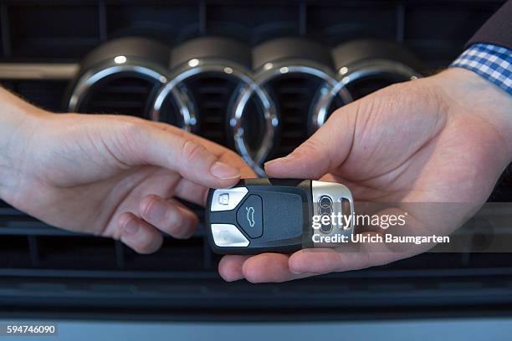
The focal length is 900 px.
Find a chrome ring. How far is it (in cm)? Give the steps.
Position in the image: (127, 68)
Opposite edges: (80, 76), (186, 94)
Apparent size = √((186 - 80)² + (94 - 76)²) = 108 px
Real size ≈ 7.9 cm
Distance = focal length × real size / apparent size = 900 × 7.9 / 108 = 65.8 cm
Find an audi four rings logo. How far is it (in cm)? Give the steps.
Position in the image: (238, 72)
Opposite edges: (75, 82), (417, 74)
Apparent size = √((417 - 75)² + (82 - 74)²) = 342 px
Real size ≈ 25.2 cm
Distance = focal length × real size / apparent size = 900 × 25.2 / 342 = 66.3 cm
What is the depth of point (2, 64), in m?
0.683
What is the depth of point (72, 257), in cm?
68.1
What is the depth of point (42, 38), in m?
0.711
